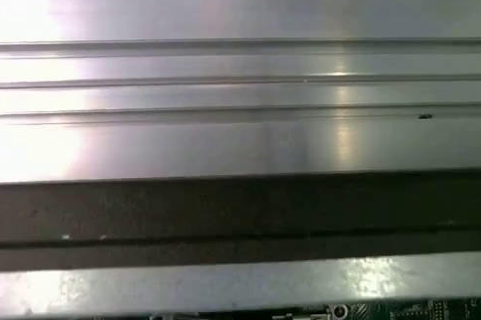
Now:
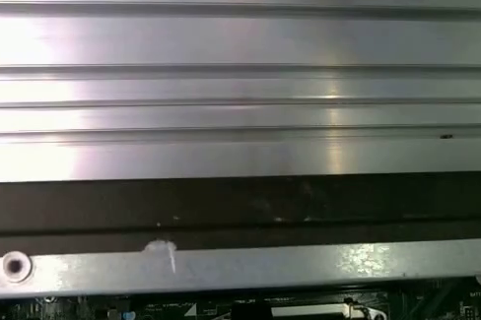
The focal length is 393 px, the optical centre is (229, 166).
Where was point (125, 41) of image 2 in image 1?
[75, 17]
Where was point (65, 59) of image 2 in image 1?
[12, 37]
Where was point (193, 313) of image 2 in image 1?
hidden
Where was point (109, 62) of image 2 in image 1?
[59, 39]
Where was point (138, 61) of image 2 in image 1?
[89, 38]
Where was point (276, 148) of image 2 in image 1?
[238, 130]
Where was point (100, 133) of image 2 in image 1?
[51, 115]
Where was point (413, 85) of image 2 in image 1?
[389, 60]
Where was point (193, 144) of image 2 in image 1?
[149, 126]
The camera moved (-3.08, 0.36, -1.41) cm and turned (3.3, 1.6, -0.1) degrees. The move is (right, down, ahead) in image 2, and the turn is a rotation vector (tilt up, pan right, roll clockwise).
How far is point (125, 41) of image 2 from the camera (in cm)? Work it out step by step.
In image 1: (75, 17)
Lens distortion: small
Corrected for the turn = (75, 17) rotated by (-3.3, -1.6, 0.1) degrees = (66, 41)
Disparity in x = 66 - 125 = -59 px
Pixels from centre = 66 - 229 = -163 px
Depth = (focal length * move right - pixels from centre * move ahead) / disparity = (393 * (-3.08) - (-163) * (-1.41)) / (-59) = (-1210.44 - 229.83) / (-59) = -1440.27 / (-59) = 24.4 cm
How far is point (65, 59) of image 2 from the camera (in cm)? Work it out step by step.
In image 1: (12, 37)
Lens distortion: small
Corrected for the turn = (12, 37) rotated by (-3.3, -1.6, 0.1) degrees = (2, 59)
Disparity in x = 2 - 65 = -63 px
Pixels from centre = 2 - 229 = -227 px
Depth = (focal length * move right - pixels from centre * move ahead) / disparity = (393 * (-3.08) - (-227) * (-1.41)) / (-63) = (-1210.44 - 320.07) / (-63) = -1530.51 / (-63) = 24.3 cm
